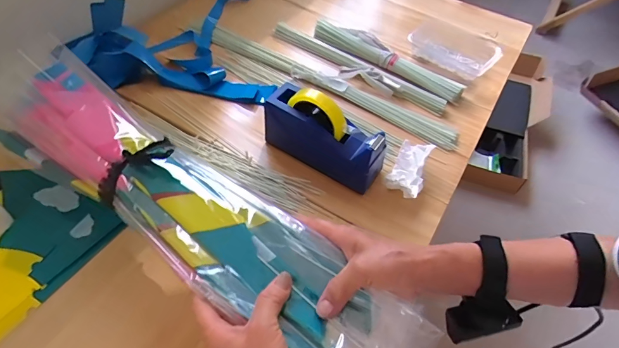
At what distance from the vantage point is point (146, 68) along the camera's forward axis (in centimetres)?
74.2

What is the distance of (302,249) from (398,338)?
12.8cm

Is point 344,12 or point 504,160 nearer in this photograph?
point 344,12

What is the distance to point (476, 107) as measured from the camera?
2.453ft

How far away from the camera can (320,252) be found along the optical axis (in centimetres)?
39.7

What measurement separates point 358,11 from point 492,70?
358mm

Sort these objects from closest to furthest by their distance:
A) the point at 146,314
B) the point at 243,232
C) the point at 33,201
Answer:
1. the point at 243,232
2. the point at 146,314
3. the point at 33,201

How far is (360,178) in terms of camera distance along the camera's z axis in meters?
0.57

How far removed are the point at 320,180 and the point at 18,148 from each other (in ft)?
1.42

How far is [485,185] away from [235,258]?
105.3cm

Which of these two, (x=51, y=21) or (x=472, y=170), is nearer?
(x=51, y=21)

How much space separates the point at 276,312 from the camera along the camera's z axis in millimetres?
339

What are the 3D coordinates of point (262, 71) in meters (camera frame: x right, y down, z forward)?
(-0.099, -0.215, 0.788)

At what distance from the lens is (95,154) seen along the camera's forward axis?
46.3 centimetres

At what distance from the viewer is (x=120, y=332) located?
0.48 meters

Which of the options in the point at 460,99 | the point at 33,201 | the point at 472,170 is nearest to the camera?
the point at 33,201

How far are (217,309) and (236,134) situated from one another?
0.37 metres

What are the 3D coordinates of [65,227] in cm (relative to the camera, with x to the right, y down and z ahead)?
(-35.3, 7.7, 54.7)

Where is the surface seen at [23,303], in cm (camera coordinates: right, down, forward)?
(-36.6, 16.6, 48.5)

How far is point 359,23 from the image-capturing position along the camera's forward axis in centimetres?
92.5

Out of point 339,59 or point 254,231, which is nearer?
point 254,231

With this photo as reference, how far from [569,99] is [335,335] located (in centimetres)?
141.1

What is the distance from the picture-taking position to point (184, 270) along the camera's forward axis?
39.2 centimetres
